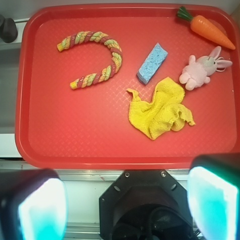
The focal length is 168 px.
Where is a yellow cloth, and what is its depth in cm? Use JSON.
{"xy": [161, 110], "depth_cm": 25.4}
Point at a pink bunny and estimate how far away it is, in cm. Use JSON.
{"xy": [201, 70], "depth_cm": 26.9}
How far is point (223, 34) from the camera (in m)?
0.29
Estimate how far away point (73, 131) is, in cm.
28.9
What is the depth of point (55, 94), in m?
0.29
